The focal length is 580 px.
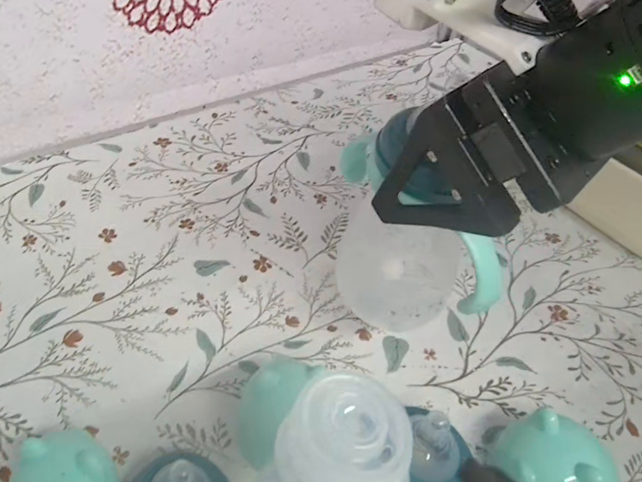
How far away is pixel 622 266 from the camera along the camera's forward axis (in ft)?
1.935

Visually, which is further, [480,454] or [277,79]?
[277,79]

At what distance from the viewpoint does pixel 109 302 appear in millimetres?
452

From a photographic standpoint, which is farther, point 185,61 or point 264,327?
point 185,61

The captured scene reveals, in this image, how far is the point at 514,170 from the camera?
294 mm

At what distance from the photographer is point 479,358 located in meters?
0.487

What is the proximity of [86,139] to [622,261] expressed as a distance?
1.782 feet

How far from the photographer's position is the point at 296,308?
0.484 meters

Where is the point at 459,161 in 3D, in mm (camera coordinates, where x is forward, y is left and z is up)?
(307, -65, 39)

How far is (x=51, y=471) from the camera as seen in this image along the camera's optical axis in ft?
1.014

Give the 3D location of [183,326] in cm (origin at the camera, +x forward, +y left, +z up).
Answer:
(45.2, 11.1, -6.2)

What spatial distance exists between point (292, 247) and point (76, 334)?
19.9cm

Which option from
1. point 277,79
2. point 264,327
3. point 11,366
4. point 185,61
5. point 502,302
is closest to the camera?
point 11,366

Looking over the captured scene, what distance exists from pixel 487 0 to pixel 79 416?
345 mm

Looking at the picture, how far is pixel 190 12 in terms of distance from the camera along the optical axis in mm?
617

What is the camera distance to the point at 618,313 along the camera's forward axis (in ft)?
1.795

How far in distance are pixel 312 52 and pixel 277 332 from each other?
42.8 centimetres

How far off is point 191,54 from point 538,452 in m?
0.496

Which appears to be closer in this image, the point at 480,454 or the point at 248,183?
the point at 480,454

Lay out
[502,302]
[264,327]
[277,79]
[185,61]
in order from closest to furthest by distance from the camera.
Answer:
1. [264,327]
2. [502,302]
3. [185,61]
4. [277,79]

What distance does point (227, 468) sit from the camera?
1.274ft

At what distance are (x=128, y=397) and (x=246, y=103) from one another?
37.6cm

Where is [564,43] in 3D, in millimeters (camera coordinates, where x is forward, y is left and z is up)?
(282, -106, 85)
